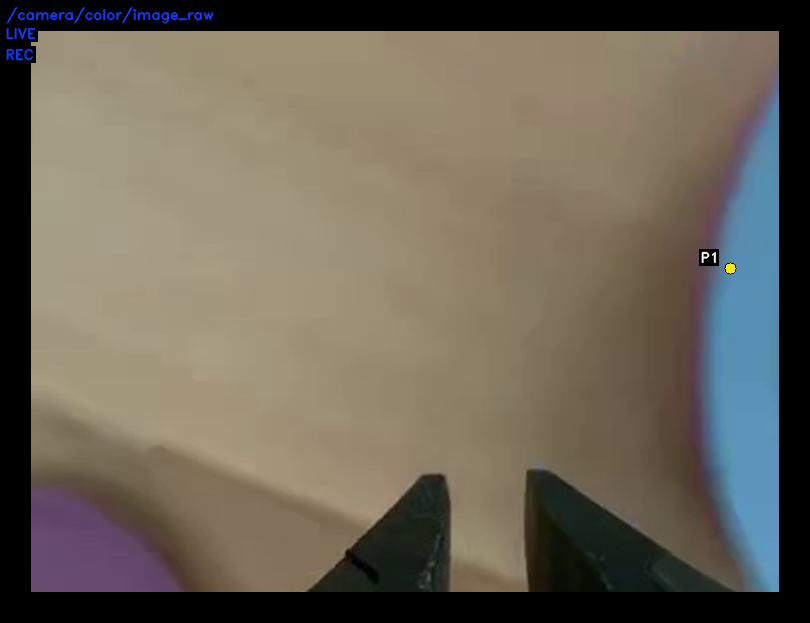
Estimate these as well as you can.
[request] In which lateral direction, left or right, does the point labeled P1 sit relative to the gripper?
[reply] right
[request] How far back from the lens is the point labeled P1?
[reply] about 136 mm
